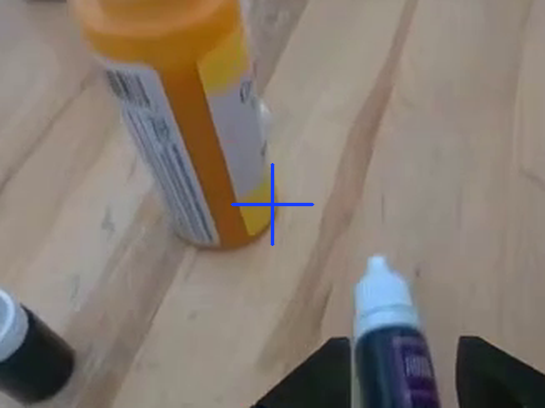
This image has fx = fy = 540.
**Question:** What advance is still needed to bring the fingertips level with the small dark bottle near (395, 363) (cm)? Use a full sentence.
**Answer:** The axial distance from the jaws to the small dark bottle near (395, 363) is 1.9 cm.

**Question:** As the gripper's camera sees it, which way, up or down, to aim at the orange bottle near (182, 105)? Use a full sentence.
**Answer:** To aim directly at the orange bottle near (182, 105), the end effector must shift, in its own camera frame, up.

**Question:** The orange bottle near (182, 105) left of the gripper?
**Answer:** yes

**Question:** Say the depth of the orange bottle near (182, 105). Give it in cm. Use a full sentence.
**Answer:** The camera sees the orange bottle near (182, 105) at a depth of 12.3 cm.

